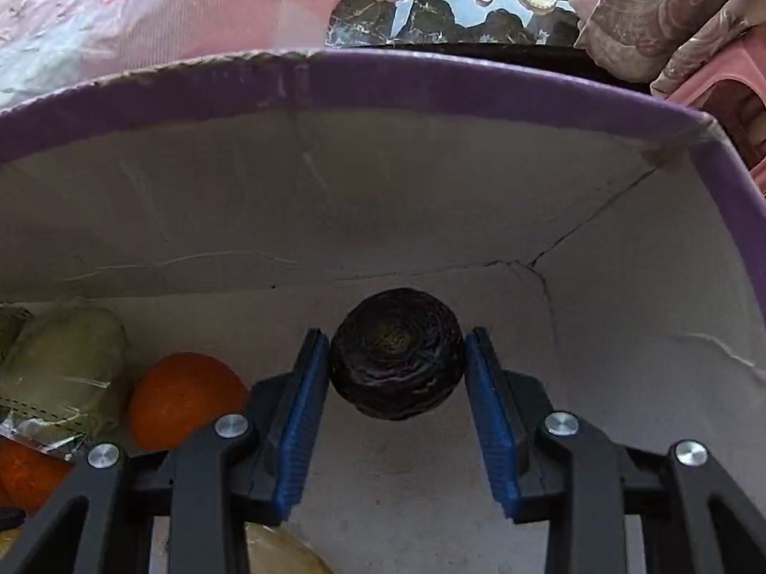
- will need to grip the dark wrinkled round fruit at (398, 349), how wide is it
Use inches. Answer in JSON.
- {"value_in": 1.4}
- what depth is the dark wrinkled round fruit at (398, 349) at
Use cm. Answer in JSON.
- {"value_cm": 11.4}
